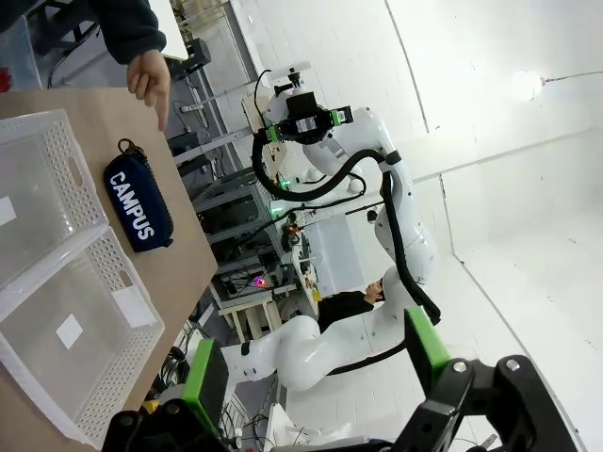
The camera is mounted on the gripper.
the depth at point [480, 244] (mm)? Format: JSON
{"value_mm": 3890}
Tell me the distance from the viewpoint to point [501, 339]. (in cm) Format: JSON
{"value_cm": 246.3}
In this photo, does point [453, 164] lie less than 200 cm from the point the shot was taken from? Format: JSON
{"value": false}
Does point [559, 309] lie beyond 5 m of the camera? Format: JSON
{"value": false}
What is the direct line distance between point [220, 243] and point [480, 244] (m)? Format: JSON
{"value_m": 3.177}
